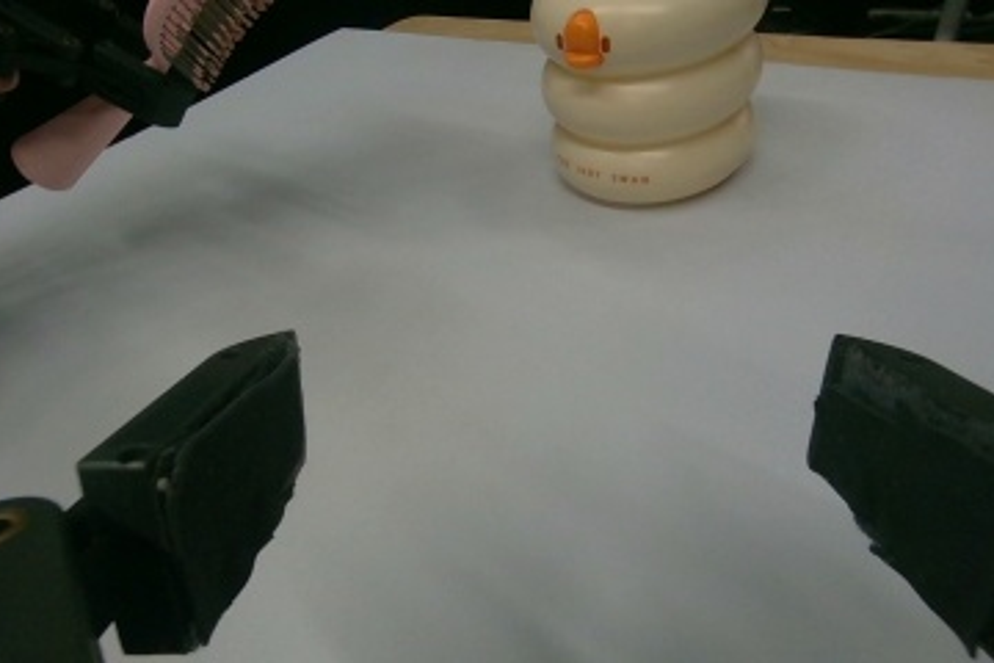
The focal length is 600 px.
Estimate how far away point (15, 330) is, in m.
0.332
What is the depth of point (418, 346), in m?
0.255
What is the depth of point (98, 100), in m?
0.287
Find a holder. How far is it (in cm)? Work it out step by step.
Pixel: (650, 106)
Edge pixels: (548, 103), (749, 103)
Apparent size = 749 - 548 = 201 px
True size: about 9.0 cm
Depth = focal length * true size / apparent size = 600 * 9.0 / 201 = 26.9 cm
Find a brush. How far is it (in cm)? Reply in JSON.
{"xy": [194, 34], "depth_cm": 24.9}
